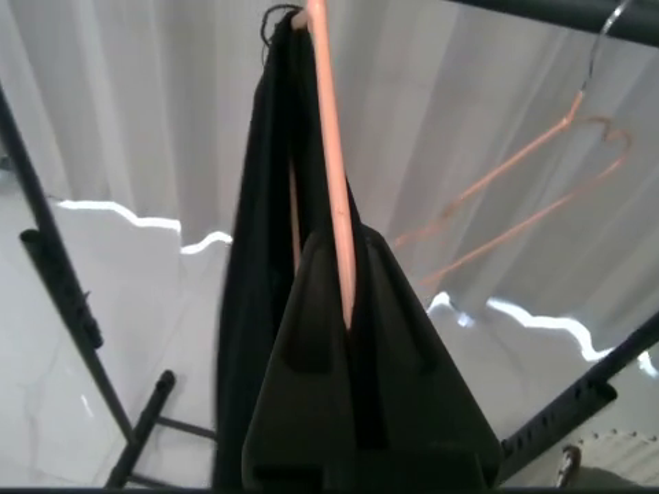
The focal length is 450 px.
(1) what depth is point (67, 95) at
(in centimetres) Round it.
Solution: 124
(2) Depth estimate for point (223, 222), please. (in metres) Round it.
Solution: 1.50
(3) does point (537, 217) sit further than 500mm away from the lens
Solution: yes
